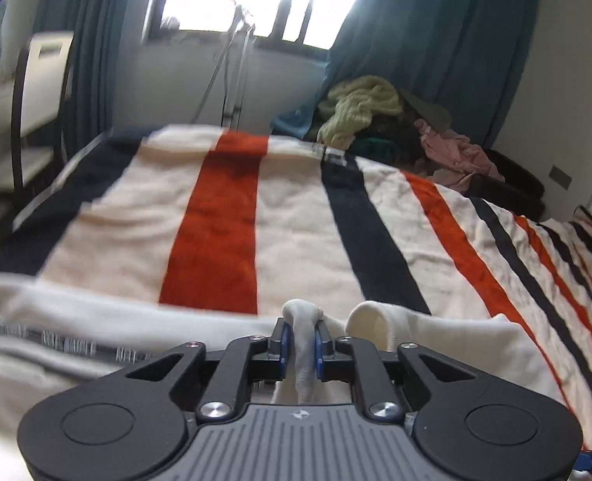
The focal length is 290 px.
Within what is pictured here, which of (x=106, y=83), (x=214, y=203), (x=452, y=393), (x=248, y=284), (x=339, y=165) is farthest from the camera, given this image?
(x=106, y=83)

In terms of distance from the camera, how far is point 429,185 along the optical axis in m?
0.61

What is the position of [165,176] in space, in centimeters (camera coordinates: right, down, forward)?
(-17.8, -8.8, 36.0)

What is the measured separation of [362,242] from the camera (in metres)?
0.38

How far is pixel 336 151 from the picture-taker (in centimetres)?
60.4

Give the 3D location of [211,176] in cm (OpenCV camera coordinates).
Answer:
(-12.0, -9.3, 39.5)

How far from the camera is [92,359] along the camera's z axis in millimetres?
124

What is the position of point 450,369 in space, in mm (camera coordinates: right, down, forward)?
(49, 40, 75)

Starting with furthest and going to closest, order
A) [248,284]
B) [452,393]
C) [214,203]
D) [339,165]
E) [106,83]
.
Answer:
[106,83] > [339,165] > [214,203] > [248,284] > [452,393]

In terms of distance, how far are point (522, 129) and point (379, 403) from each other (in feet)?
7.32

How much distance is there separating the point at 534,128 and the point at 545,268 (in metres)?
1.52

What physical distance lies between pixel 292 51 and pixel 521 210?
1.52 metres

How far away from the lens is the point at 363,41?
124.6cm

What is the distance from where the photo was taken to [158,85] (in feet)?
4.28

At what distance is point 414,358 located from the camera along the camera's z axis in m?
0.08

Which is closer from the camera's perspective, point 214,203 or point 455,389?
point 455,389

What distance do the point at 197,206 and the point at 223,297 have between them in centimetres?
13.9

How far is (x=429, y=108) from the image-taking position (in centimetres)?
135.4

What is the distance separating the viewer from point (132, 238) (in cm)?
24.8

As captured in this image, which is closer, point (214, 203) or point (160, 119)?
point (214, 203)

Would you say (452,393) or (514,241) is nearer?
(452,393)

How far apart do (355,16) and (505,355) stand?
1611 millimetres

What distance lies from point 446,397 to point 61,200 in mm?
360
